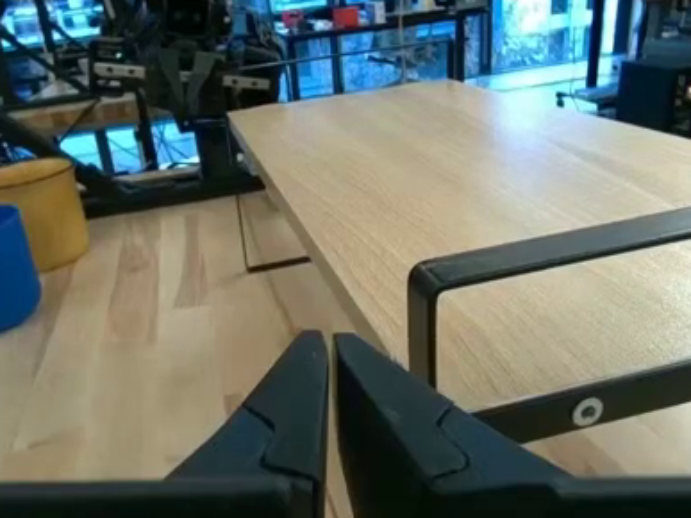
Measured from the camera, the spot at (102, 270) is 22.1 in away.
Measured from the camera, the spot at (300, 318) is 18.0 in away.
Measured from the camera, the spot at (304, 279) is 20.4 in away.
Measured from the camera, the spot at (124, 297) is 19.9 in away.
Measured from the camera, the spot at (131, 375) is 15.7 in away.
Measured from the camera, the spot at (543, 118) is 14.1 in away.
